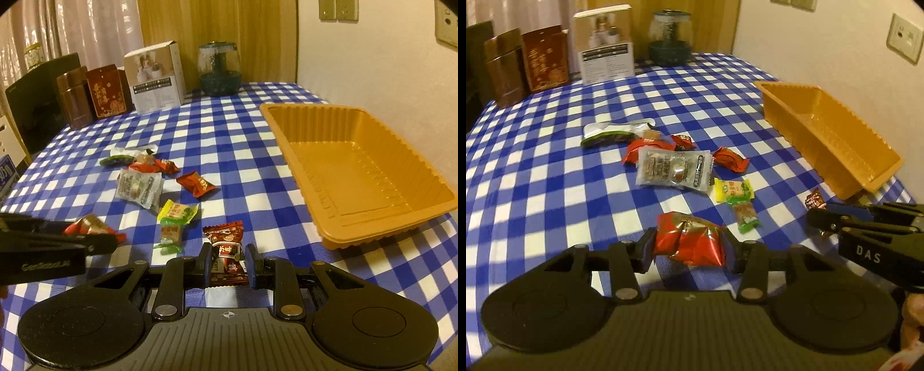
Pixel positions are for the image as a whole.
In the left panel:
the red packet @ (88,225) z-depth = 167 mm
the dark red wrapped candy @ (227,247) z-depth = 142 mm
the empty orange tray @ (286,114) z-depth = 326 mm
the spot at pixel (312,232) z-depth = 215 mm
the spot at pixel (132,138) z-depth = 430 mm
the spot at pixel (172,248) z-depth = 211 mm
